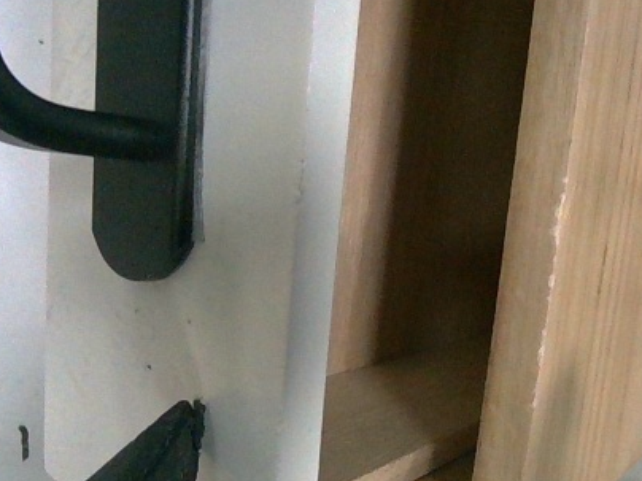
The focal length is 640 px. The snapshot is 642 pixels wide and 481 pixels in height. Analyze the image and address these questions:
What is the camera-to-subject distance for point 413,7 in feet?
0.677

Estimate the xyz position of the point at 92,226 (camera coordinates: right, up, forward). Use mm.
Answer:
(-40, 2, 115)

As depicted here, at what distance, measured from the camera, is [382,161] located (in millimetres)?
206

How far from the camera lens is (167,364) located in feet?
0.357

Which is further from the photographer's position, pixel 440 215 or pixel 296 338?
pixel 440 215

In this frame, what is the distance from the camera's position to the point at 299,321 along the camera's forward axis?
9.2cm

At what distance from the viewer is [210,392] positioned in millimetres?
102

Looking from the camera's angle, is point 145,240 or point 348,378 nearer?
point 145,240

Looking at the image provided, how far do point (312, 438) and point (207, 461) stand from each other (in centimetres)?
1.9

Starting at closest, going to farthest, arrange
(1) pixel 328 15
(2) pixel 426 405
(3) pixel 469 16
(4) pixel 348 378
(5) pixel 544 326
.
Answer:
1. (1) pixel 328 15
2. (5) pixel 544 326
3. (2) pixel 426 405
4. (4) pixel 348 378
5. (3) pixel 469 16

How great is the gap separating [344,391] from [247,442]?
9.0 cm

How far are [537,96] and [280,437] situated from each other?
0.079 m

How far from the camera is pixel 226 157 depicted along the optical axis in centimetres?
9.7

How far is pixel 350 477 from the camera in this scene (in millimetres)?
134

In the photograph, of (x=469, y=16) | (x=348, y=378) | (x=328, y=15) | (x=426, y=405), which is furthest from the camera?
(x=469, y=16)

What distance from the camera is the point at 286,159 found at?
8.9 centimetres

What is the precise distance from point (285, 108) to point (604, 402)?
118 mm

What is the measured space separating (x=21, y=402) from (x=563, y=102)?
24.0 cm

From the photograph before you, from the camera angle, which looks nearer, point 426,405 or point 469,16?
point 426,405

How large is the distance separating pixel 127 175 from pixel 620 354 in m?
0.129

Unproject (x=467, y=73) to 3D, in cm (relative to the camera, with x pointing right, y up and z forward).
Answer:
(5.4, 6.2, 23.2)

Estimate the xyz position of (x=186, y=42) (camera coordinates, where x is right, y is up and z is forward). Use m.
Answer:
(-0.020, 0.029, 0.097)

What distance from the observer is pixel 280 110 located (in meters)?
0.090
